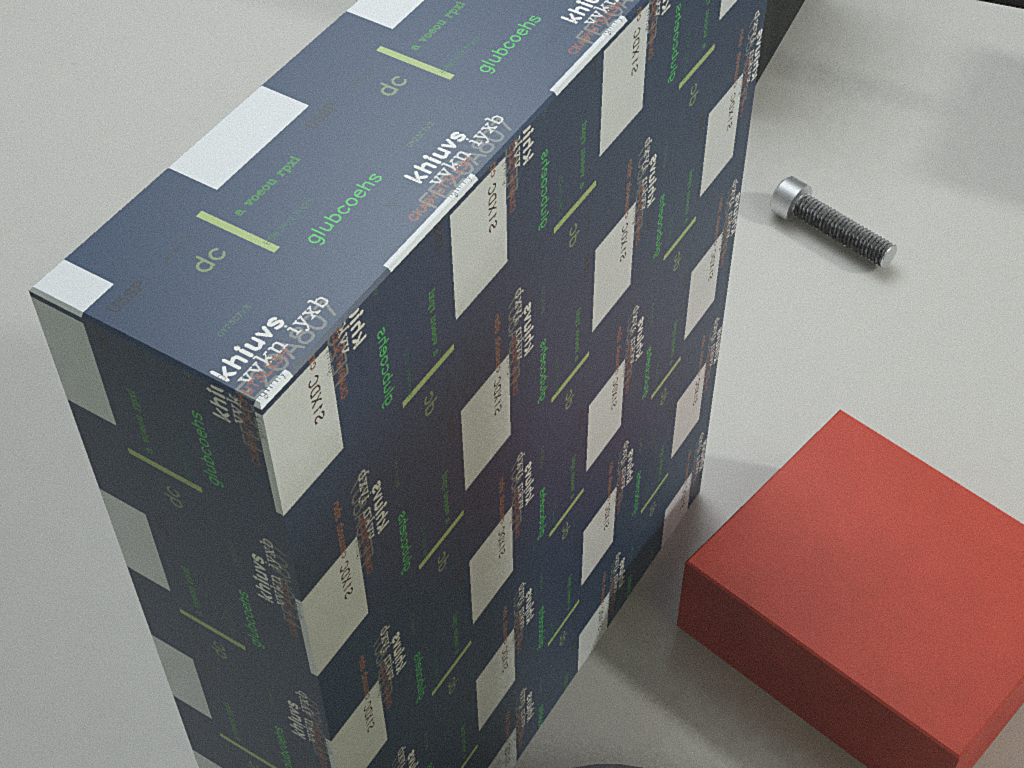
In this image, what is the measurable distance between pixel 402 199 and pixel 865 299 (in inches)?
15.88

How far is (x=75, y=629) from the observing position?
57.5 cm

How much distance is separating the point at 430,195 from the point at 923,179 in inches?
18.32

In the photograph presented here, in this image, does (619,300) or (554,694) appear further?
(554,694)

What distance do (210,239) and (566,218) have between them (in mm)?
97

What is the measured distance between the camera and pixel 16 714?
55.2 centimetres

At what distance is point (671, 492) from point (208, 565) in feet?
0.85

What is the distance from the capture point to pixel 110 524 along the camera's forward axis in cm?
60.5

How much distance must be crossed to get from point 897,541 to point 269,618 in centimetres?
27.3

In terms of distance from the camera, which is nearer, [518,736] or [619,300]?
[619,300]

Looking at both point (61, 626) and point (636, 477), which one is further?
point (61, 626)

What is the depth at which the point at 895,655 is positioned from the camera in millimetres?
515

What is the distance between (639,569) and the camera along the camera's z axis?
1.896 ft

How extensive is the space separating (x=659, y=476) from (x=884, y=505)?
0.08m

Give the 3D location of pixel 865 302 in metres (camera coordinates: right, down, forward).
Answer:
(0.154, -0.035, 0.678)

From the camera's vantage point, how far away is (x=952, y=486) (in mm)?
560

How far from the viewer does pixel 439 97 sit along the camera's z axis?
1.105 ft

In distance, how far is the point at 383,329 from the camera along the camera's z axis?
0.31 m

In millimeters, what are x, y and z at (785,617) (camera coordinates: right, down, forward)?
(92, 79, 525)

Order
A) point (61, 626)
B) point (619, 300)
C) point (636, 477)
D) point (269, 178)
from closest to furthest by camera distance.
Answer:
1. point (269, 178)
2. point (619, 300)
3. point (636, 477)
4. point (61, 626)

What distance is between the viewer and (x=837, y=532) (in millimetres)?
547

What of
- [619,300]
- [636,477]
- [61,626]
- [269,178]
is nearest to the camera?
[269,178]

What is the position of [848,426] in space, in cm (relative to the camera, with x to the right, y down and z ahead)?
(12.5, 1.6, 57.8)
